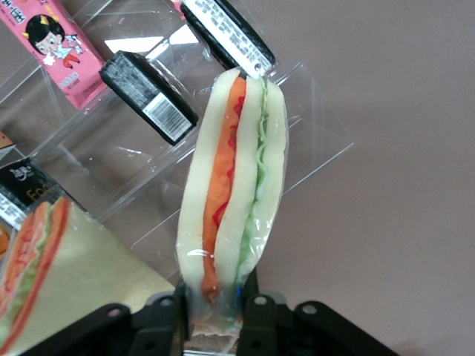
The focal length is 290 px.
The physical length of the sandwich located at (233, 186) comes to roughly 14.9 cm.
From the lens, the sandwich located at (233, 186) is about 15.3 cm away.
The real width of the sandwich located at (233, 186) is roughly 5.0 cm.
